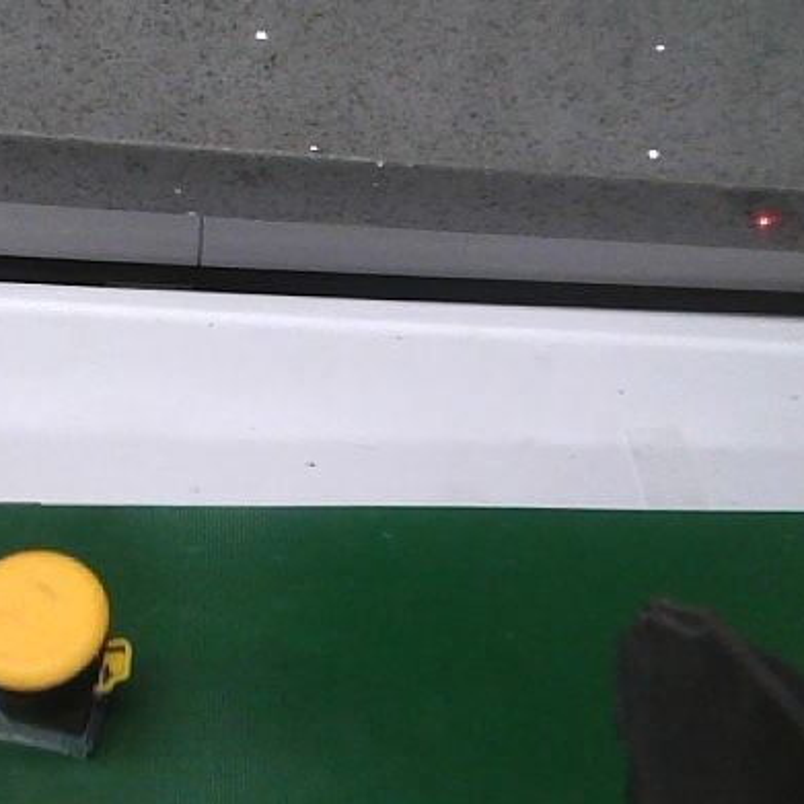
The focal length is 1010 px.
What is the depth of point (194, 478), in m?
0.448
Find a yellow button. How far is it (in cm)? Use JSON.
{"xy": [33, 611], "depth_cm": 25.7}
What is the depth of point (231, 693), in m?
0.329
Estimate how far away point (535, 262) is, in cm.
51.0
